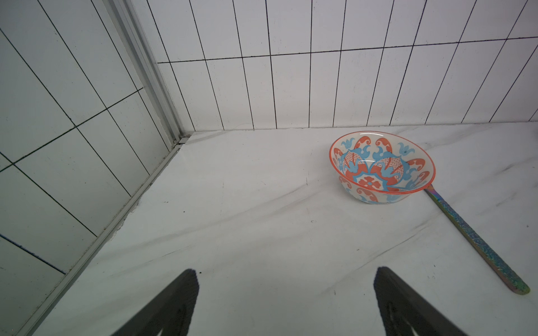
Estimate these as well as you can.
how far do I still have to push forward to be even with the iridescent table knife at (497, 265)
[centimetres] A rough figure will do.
6 cm
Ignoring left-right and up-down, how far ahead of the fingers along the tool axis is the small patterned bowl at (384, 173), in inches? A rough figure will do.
7 in
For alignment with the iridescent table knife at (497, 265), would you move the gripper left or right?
right
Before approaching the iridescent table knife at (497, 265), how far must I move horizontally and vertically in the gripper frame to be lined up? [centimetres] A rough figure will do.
right by 21 cm, down by 7 cm
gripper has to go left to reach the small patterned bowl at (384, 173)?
no
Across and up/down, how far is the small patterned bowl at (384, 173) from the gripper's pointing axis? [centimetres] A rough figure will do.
right by 15 cm, down by 4 cm
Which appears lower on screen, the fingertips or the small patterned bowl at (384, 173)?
the fingertips
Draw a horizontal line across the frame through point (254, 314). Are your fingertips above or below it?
above
